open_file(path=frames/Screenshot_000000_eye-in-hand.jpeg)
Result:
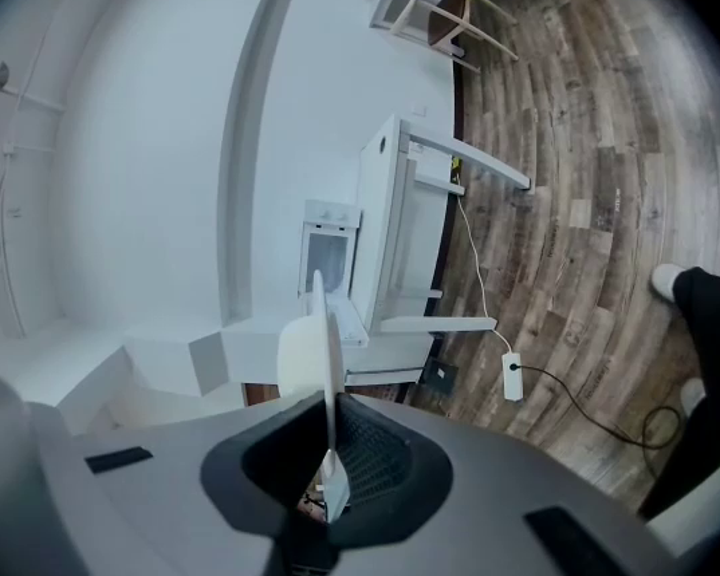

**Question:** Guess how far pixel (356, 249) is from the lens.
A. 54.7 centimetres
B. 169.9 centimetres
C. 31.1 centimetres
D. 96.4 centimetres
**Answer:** D

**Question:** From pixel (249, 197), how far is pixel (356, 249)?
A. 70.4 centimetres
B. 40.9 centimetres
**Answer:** A

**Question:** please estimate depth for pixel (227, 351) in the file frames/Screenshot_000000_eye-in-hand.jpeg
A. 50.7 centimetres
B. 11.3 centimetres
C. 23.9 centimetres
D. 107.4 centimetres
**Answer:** D

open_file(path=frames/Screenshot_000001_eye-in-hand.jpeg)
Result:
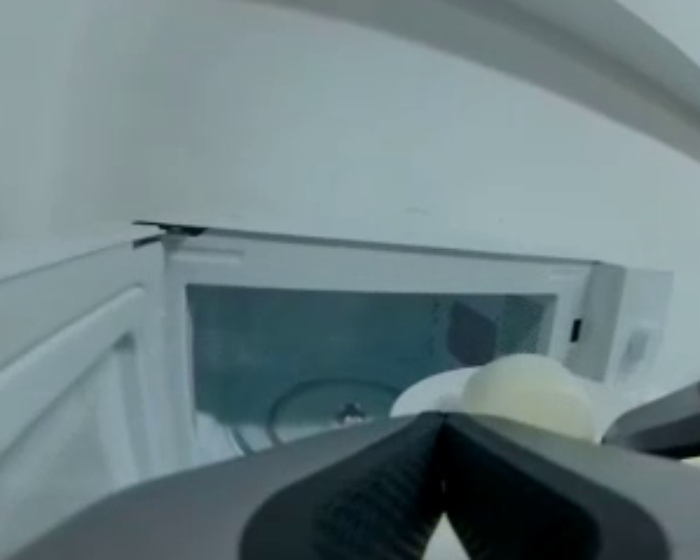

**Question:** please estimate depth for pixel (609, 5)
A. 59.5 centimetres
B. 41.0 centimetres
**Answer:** B

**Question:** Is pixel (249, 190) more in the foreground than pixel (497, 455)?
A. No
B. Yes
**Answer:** A

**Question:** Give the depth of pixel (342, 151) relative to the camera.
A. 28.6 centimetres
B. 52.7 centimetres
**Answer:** B

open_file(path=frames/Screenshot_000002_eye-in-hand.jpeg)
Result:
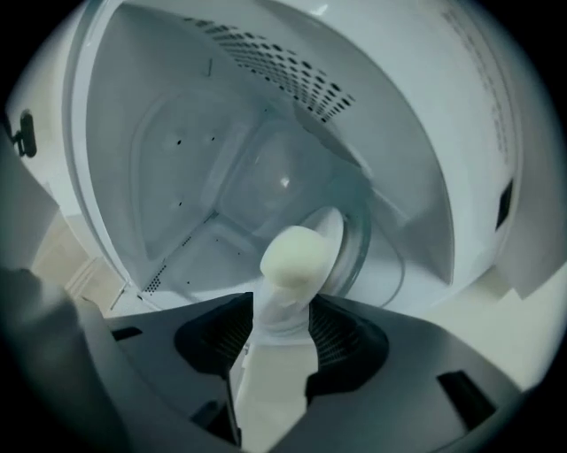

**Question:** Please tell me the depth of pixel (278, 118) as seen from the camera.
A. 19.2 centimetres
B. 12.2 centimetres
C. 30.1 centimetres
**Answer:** A

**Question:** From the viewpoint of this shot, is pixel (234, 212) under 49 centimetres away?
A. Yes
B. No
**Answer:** A

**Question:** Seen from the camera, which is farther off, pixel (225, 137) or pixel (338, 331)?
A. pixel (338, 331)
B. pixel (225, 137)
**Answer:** B

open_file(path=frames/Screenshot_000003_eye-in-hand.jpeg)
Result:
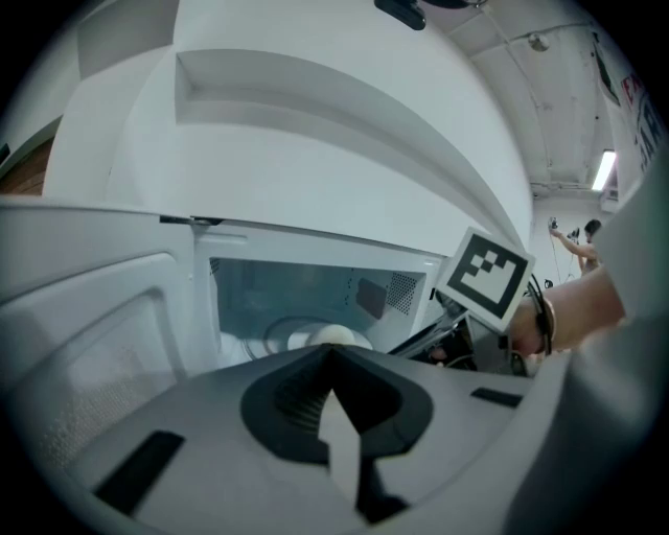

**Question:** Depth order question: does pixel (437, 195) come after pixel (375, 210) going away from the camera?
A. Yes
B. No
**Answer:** A

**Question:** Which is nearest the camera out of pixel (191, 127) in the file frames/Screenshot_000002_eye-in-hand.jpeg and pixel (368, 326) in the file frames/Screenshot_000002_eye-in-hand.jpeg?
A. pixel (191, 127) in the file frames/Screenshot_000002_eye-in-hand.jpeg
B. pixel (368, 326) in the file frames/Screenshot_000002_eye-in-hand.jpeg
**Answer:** B

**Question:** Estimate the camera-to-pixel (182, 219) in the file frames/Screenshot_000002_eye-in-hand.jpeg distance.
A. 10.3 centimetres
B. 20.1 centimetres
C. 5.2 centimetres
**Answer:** B

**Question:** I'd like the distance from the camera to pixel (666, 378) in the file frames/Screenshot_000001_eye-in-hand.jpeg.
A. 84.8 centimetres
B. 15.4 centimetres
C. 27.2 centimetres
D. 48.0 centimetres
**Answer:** A

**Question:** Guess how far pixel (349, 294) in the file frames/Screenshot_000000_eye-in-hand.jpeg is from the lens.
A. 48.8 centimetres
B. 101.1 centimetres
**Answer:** B

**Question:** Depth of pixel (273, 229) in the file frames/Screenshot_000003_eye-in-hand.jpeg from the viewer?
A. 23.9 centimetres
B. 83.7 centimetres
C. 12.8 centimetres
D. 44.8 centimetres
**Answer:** C

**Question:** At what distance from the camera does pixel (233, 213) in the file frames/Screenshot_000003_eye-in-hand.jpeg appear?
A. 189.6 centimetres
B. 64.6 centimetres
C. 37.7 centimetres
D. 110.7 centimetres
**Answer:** C

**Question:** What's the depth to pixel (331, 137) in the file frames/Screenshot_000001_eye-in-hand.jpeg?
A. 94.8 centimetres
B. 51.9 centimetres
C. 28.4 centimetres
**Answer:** B

